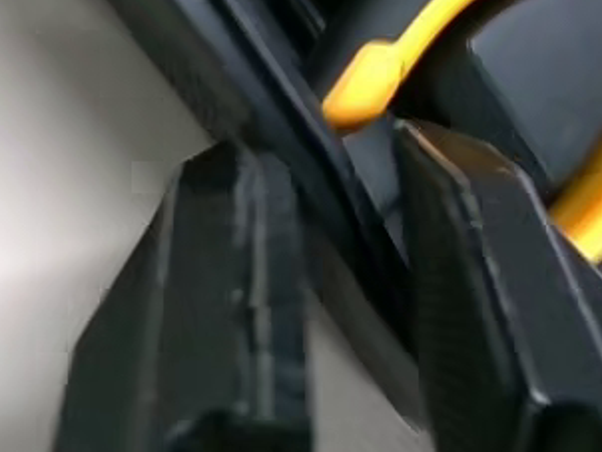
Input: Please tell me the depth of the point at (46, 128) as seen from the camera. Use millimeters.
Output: Approximately 98 mm.
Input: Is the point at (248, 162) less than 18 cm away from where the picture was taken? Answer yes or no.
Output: Yes.
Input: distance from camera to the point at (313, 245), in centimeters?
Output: Approximately 9.8 cm.
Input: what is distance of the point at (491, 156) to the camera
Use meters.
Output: Approximately 0.080 m.
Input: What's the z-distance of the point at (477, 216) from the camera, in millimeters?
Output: Approximately 69 mm.
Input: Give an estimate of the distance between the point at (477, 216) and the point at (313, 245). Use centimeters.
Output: Approximately 3.2 cm.
